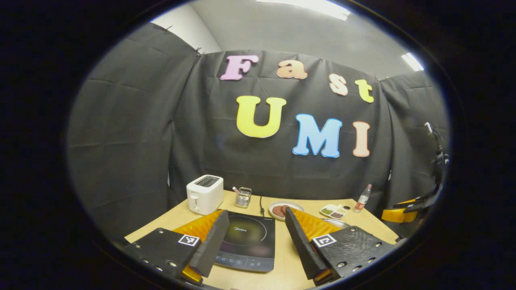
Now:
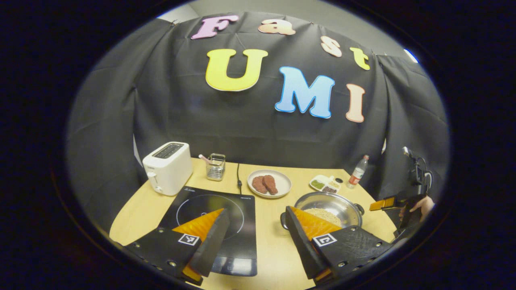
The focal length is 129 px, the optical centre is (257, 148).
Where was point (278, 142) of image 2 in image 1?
[295, 179]
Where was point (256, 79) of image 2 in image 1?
[277, 127]
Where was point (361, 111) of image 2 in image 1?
[366, 146]
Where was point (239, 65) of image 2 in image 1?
[263, 113]
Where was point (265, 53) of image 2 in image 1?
[284, 101]
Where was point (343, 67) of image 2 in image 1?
[349, 105]
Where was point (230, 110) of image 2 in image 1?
[256, 152]
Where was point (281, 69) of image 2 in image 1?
[297, 116]
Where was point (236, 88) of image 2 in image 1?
[262, 135]
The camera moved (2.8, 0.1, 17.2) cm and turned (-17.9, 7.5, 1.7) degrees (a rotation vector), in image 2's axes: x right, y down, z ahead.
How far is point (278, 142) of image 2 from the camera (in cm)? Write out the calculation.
Match in image 1: (295, 179)
Lens distortion: too large to triangulate
Depth by eye ≈ 77.8 cm
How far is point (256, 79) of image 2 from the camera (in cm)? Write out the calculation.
Match in image 1: (277, 127)
Lens distortion: too large to triangulate
Depth by eye ≈ 61.2 cm
